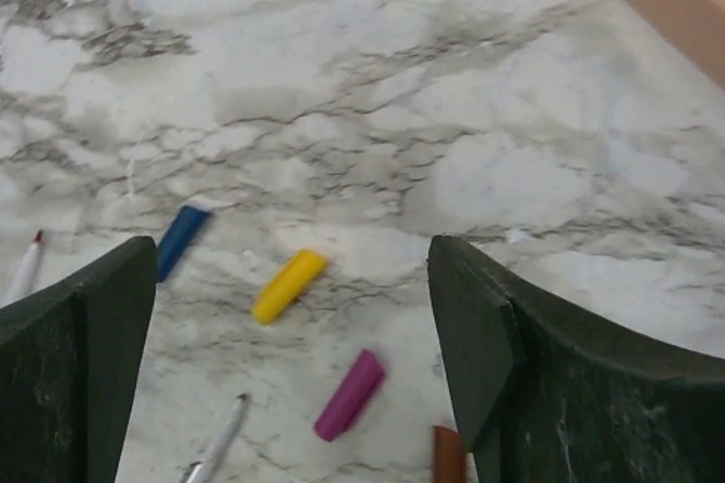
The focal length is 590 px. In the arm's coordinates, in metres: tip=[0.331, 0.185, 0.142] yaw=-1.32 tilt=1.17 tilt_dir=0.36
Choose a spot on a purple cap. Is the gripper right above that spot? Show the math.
Purple cap: at (363, 380)
Spot straight below the gripper: (367, 286)
Offset right in the picture ≈ -0.002 m
Offset up in the picture ≈ -0.040 m
Picture right, in the arm's axes = (cos(yaw), sin(yaw)) = (cos(-1.32), sin(-1.32)) = (0.248, -0.969)
Picture up, in the arm's axes = (-sin(yaw), cos(yaw)) = (0.969, 0.248)
Move = offset right × picture right + offset up × picture up = -0.002 × (0.248, -0.969) + (-0.040) × (0.969, 0.248) = (-0.039, -0.008) m
Target = tip + move = (0.331, 0.185) + (-0.039, -0.008) = (0.292, 0.177) m
Length of the move = √((-0.039)² + (-0.008)²) = 0.040 m
Lined up (within 0.02 m)? 0.040 ≥ 0.02, so no
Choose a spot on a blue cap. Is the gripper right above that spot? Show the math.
Blue cap: at (191, 218)
Spot straight below the gripper: (367, 286)
Offset right in the picture ≈ -0.083 m
Offset up in the picture ≈ 0.035 m
Picture right, in the arm's axes = (cos(yaw), sin(yaw)) = (cos(-1.32), sin(-1.32)) = (0.248, -0.969)
Picture up, in the arm's axes = (-sin(yaw), cos(yaw)) = (0.969, 0.248)
Move = offset right × picture right + offset up × picture up = -0.083 × (0.248, -0.969) + 0.035 × (0.969, 0.248) = (0.013, 0.089) m
Target = tip + move = (0.331, 0.185) + (0.013, 0.089) = (0.344, 0.274) m
Length of the move = √(0.013² + 0.089²) = 0.090 m
Lined up (within 0.02 m)? 0.090 ≥ 0.02, so no
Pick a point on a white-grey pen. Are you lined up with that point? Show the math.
White-grey pen: at (194, 477)
Spot straight below the gripper: (367, 286)
Offset right in the picture ≈ -0.080 m
Offset up in the picture ≈ -0.083 m
Picture right, in the arm's axes = (cos(yaw), sin(yaw)) = (cos(-1.32), sin(-1.32)) = (0.248, -0.969)
Picture up, in the arm's axes = (-sin(yaw), cos(yaw)) = (0.969, 0.248)
Move = offset right × picture right + offset up × picture up = -0.080 × (0.248, -0.969) + (-0.083) × (0.969, 0.248) = (-0.100, 0.057) m
Target = tip + move = (0.331, 0.185) + (-0.100, 0.057) = (0.231, 0.242) m
Length of the move = √((-0.100)² + 0.057²) = 0.115 m
Lined up (within 0.02 m)? 0.115 ≥ 0.02, so no
